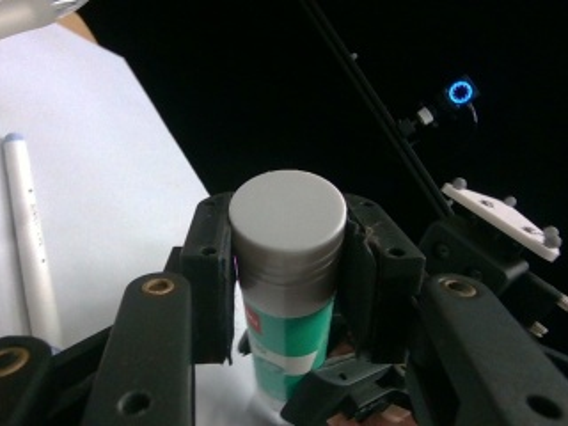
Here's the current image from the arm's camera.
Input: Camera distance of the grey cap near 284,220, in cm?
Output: About 9.1 centimeters
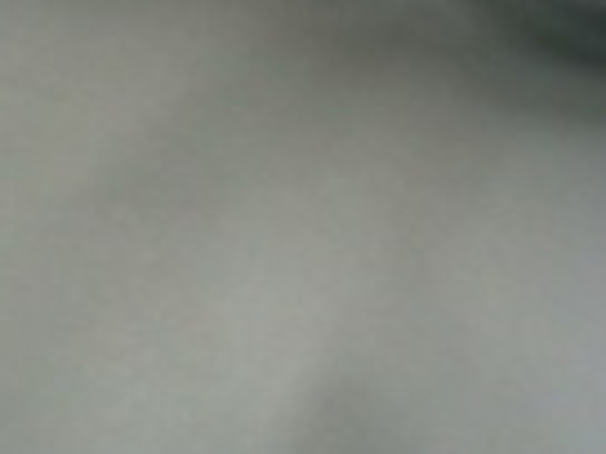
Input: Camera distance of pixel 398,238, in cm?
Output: About 21.1 centimeters
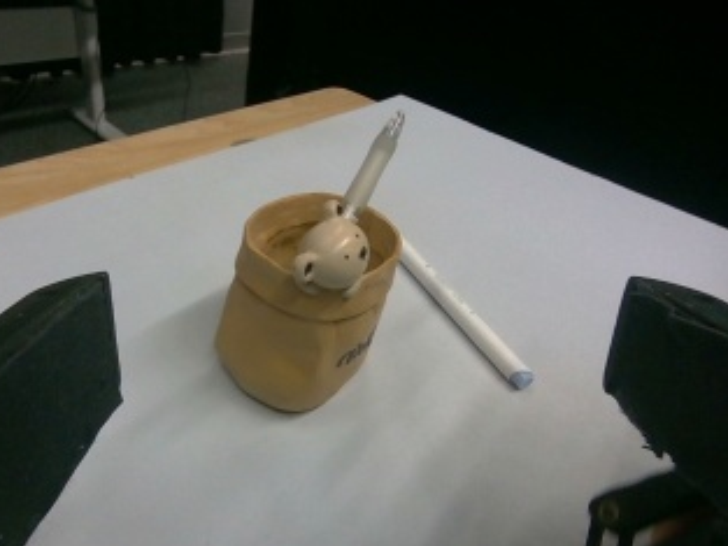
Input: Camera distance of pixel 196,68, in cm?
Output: About 236.1 centimeters
